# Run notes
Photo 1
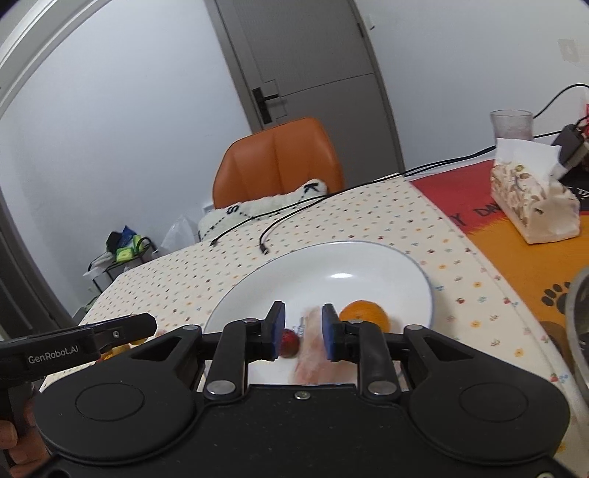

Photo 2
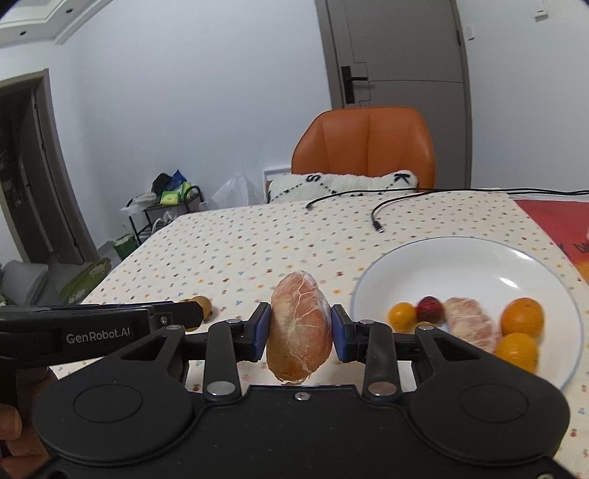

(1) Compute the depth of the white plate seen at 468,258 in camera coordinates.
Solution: roughly 0.249 m
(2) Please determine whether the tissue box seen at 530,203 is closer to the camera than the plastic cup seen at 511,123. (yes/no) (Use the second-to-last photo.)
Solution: yes
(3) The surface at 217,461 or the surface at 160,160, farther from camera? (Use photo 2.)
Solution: the surface at 160,160
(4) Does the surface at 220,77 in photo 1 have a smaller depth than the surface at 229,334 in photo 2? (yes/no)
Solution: no
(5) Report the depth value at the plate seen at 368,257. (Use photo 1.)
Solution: roughly 0.274 m
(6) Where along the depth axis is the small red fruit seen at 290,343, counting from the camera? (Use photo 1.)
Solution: roughly 0.224 m
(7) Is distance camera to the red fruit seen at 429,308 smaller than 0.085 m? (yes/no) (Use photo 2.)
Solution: no
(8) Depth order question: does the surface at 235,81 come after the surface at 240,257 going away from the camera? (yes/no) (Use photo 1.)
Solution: yes
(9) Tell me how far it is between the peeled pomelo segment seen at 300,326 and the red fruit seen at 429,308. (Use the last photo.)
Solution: roughly 0.134 m
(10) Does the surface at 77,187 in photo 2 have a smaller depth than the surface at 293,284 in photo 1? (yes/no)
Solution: no
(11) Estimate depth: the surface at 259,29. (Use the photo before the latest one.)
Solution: roughly 1.268 m
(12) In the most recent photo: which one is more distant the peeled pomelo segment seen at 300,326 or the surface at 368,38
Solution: the surface at 368,38
